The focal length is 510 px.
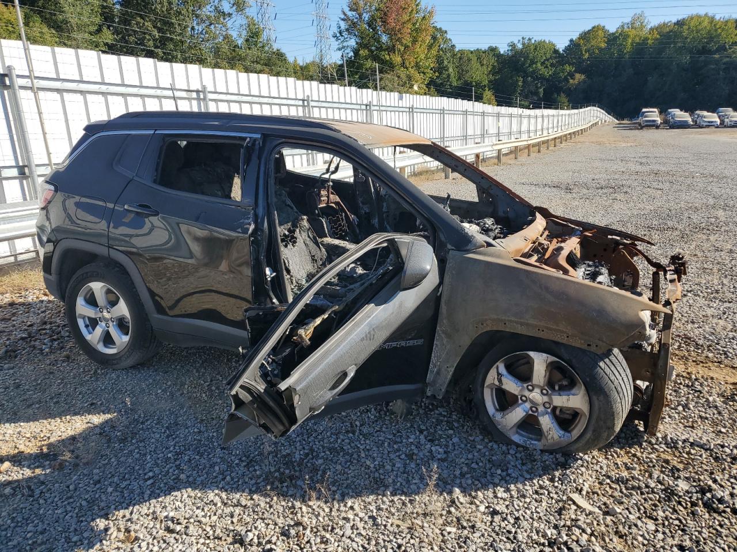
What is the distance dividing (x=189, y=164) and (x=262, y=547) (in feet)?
8.95

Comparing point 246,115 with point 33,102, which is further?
point 33,102

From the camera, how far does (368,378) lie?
9.66ft

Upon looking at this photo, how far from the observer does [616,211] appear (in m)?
9.80

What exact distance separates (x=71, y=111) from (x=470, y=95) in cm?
5219

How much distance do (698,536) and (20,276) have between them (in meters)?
7.11

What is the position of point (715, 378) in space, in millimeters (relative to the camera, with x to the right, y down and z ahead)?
(2494, 735, 3674)

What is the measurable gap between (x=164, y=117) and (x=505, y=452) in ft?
11.1

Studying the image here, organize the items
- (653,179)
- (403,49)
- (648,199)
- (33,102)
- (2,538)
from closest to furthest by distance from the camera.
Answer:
(2,538) → (33,102) → (648,199) → (653,179) → (403,49)

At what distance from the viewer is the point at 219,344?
352cm

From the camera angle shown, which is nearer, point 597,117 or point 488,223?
point 488,223

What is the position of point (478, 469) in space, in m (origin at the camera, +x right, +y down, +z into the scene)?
(0.61, 1.08, 2.84)

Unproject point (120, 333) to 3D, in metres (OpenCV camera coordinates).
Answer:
(-1.89, 0.44, 3.90)

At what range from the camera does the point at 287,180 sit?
438cm

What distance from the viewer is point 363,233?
453cm

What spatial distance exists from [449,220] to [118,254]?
95.2 inches

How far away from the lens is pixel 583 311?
2.64m

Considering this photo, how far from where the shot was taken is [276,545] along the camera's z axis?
7.73ft

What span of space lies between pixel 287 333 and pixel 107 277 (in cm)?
185

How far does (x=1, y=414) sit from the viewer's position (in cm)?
347

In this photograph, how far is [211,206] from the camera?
11.2 ft

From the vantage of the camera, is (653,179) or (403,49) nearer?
(653,179)

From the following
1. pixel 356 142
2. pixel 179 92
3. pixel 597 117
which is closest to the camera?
pixel 356 142
